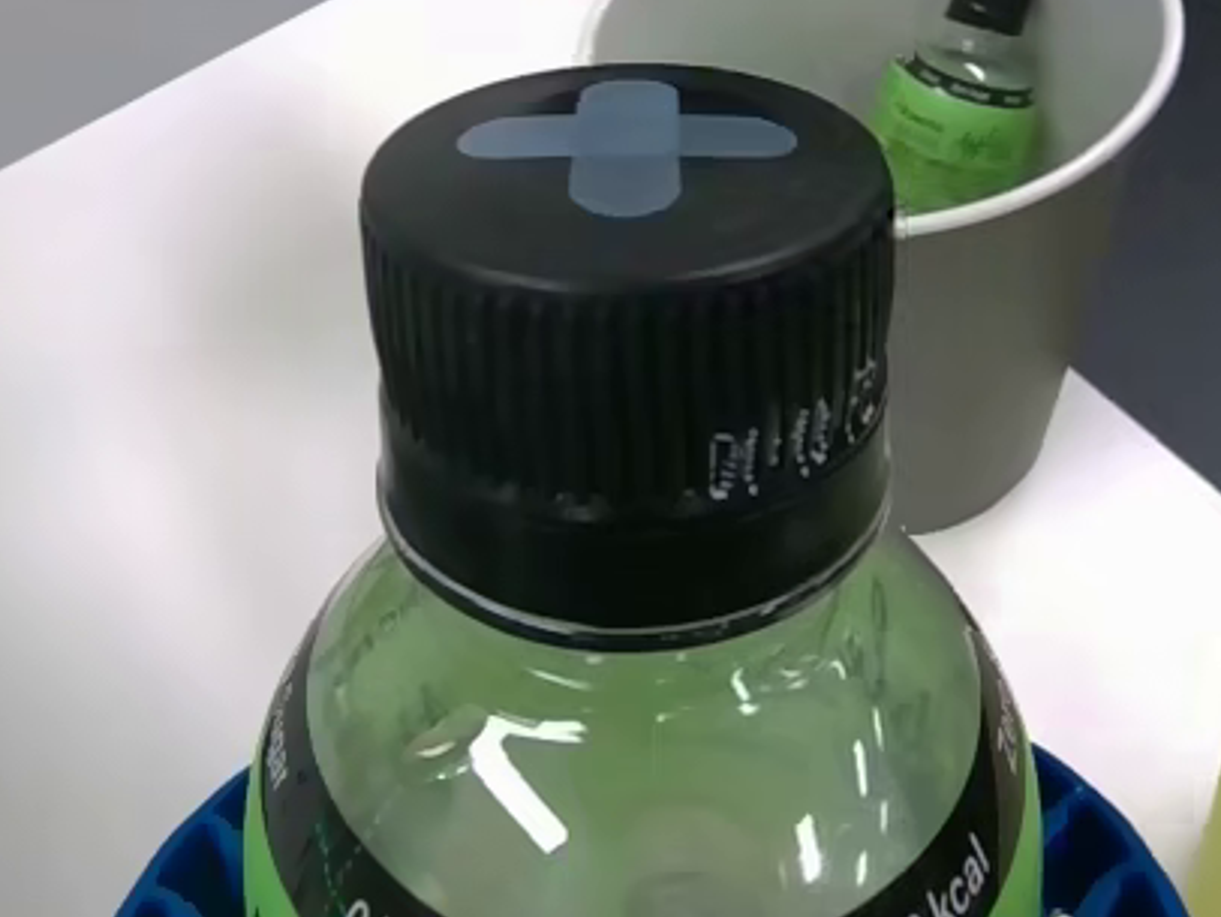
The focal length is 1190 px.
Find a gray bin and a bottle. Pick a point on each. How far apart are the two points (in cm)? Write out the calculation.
Gray bin: pixel (981, 338), depth ≈ 41.3 cm
Bottle: pixel (966, 112), depth ≈ 46.7 cm
Gap across the image ≈ 9.0 cm
Depth gap = 46.7 - 41.3 = 5.4 cm
Straight-line distance = sqrt(gap across the image^2 + depth gap^2) = sqrt(9.0^2 + 5.4^2) = 10.5 cm
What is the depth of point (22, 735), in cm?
55.5
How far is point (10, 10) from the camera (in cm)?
157.0
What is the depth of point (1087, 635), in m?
0.50
